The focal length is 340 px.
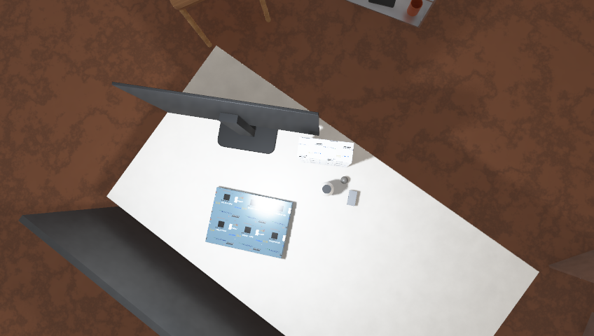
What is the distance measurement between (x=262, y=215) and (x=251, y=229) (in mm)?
62

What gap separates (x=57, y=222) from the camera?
1.082 meters

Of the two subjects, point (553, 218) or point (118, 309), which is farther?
point (118, 309)

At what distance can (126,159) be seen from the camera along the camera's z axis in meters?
2.050

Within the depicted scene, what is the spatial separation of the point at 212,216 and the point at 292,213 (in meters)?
0.287

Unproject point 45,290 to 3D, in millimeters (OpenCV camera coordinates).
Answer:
(-1492, 724, 2038)

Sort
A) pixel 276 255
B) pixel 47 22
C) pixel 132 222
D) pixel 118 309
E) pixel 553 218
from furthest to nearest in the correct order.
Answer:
1. pixel 47 22
2. pixel 118 309
3. pixel 553 218
4. pixel 132 222
5. pixel 276 255

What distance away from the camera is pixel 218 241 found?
1.225 meters

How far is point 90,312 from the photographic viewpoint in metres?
2.012

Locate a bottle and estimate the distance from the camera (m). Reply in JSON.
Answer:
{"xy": [326, 189], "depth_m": 1.143}

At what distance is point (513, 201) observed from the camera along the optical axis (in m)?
1.883

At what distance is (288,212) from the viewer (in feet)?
3.981

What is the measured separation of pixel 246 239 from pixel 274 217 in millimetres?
124

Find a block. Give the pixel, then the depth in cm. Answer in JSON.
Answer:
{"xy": [351, 198], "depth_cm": 123.1}

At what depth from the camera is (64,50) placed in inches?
83.39

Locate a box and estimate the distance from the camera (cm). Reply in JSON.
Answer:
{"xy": [325, 152], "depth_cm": 103.0}

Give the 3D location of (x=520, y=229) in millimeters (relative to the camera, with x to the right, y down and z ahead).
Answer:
(1214, 334, 1872)

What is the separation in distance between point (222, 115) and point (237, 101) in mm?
179

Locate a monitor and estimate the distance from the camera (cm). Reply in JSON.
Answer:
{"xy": [232, 117], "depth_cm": 101.4}

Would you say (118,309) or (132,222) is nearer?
(132,222)

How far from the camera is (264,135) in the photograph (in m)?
1.279
